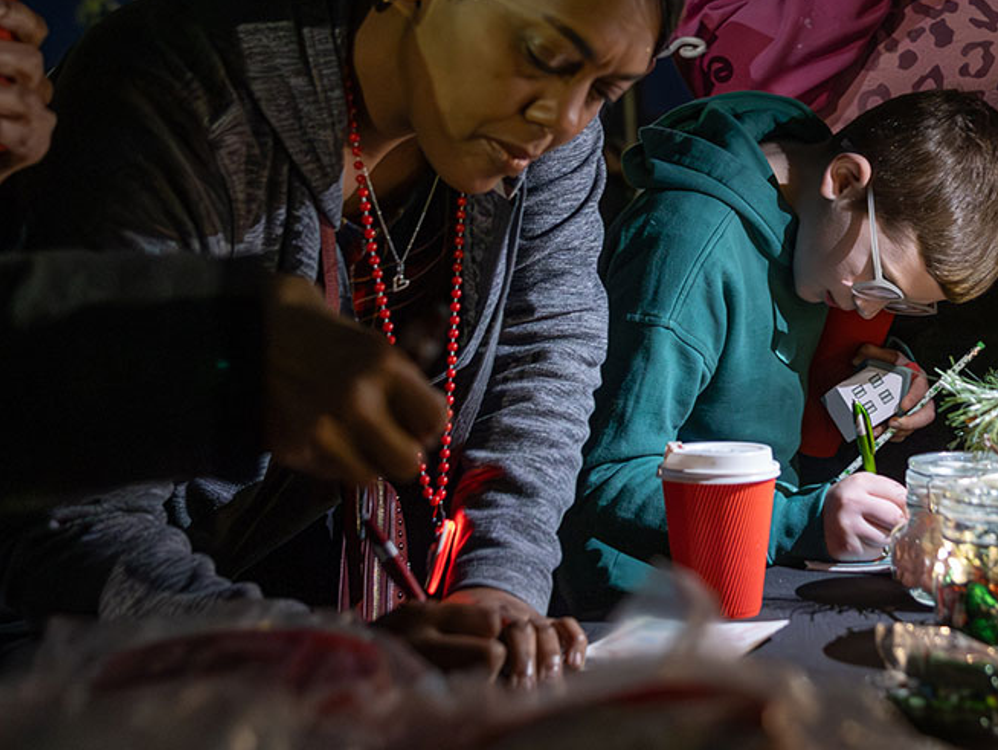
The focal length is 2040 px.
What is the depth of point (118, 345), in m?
1.074
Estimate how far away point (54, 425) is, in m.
1.064
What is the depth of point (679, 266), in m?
1.811
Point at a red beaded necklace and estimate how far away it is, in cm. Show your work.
Pixel: (383, 303)
Opposite edges: (351, 87), (443, 530)
Apparent size = √((443 − 351)² + (530 − 87)²) = 452 px
Actual size ≈ 34.0 cm
Distance from the camera = focal length × actual size / apparent size = 2040 × 34.0 / 452 = 153.5 cm
